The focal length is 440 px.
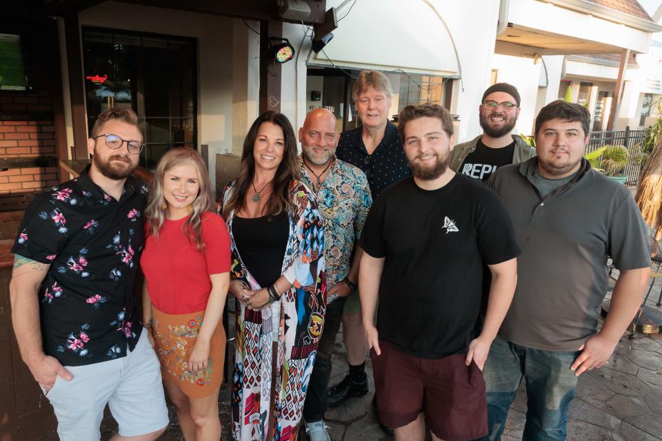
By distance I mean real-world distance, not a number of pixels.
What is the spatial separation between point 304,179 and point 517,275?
1211 mm

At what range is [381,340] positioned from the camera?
7.28ft

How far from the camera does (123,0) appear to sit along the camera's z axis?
414 centimetres

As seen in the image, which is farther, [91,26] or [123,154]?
[91,26]

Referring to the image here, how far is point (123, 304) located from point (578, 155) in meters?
2.21

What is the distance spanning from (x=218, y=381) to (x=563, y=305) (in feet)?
5.61

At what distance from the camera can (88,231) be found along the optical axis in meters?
1.83

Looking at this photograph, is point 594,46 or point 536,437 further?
point 594,46

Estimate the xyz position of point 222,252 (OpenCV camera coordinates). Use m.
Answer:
(-0.51, 0.15, 2.07)

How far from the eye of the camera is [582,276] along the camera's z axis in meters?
2.04

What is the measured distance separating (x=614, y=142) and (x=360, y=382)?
12068 mm

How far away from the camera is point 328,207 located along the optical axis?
2.63 m

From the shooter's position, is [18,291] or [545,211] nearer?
[18,291]

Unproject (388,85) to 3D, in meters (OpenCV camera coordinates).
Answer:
(0.37, -0.88, 2.88)

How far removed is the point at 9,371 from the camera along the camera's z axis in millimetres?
2402

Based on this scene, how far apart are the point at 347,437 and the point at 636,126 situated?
23.6 meters

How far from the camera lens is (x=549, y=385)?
7.13 feet

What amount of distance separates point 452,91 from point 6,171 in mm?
7193

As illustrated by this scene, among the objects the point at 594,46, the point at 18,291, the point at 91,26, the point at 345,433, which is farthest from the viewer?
the point at 594,46

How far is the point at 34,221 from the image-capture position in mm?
1738

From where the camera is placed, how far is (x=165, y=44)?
6590mm

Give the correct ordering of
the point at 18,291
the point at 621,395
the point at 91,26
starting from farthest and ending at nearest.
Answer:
1. the point at 91,26
2. the point at 621,395
3. the point at 18,291

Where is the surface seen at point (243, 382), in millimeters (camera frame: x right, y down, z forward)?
(-489, 911, 2492)
